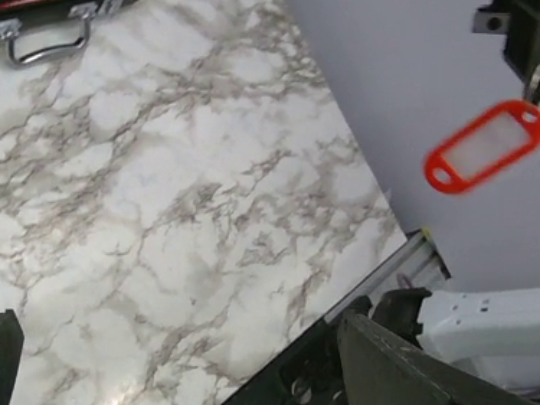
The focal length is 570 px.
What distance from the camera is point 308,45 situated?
935mm

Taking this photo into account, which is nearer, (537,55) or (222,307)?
(537,55)

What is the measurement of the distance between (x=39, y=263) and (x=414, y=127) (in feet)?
1.966

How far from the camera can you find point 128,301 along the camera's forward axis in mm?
550

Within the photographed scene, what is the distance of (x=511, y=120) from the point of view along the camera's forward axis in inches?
8.56

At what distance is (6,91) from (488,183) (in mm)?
659

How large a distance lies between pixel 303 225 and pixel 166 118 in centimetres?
23.1

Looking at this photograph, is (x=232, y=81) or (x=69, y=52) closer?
(x=69, y=52)

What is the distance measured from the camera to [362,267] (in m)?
0.816

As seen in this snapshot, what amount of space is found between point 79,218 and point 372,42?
1.765ft

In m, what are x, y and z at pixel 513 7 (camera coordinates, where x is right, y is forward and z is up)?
(0.107, 0.272, 0.085)

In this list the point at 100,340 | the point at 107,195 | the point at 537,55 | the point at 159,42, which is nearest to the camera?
the point at 537,55

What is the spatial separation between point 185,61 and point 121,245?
10.55 inches

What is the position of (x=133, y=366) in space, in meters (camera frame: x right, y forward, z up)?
(-0.133, 0.530, -0.160)

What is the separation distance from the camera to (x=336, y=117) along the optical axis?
2.915 feet

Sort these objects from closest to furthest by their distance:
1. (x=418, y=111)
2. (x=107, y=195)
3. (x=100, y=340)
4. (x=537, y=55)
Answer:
1. (x=537, y=55)
2. (x=100, y=340)
3. (x=107, y=195)
4. (x=418, y=111)

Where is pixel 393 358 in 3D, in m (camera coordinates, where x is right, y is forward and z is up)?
(0.024, 0.112, -0.031)

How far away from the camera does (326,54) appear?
932 millimetres

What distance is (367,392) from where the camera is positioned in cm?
12.8

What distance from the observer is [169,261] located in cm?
59.9

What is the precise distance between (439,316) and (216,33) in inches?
17.91

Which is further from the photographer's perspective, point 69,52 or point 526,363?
point 526,363

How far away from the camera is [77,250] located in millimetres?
531
